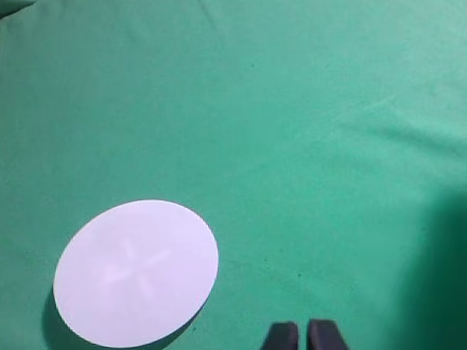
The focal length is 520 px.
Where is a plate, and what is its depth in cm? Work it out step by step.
Location: (137, 272)
Endpoints: (59, 312), (213, 235)
Span in the image = sqrt((213 - 59)^2 + (312 - 235)^2) = 172 px
Real span ≈ 12.0 cm
Distance = focal length * real span / span in the image = 520 * 12.0 / 172 = 36.3 cm
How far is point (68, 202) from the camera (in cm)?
43.8
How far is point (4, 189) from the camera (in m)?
0.46
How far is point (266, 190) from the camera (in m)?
0.40
